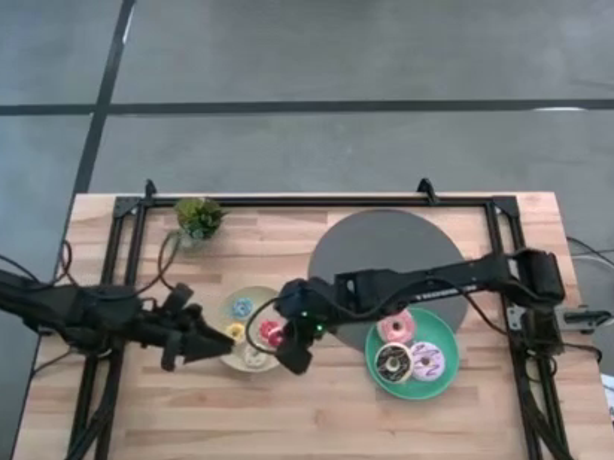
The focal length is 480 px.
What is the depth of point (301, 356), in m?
0.816
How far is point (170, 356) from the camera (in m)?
0.710
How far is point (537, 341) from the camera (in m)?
0.891
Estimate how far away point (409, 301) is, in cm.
72.7
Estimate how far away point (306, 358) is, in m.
0.821
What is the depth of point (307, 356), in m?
0.824
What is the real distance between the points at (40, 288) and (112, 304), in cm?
15.5
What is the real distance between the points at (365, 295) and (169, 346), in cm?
30.4
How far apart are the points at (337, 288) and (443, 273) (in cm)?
16.3
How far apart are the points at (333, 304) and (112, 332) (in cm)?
36.2
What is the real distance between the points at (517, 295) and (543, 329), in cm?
24.6
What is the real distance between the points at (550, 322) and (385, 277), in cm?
33.7
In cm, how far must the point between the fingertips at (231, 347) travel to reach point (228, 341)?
1.6
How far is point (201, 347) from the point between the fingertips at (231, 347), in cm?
5.3
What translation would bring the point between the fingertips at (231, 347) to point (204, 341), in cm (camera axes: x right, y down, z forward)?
-3.8, -1.5, -3.4
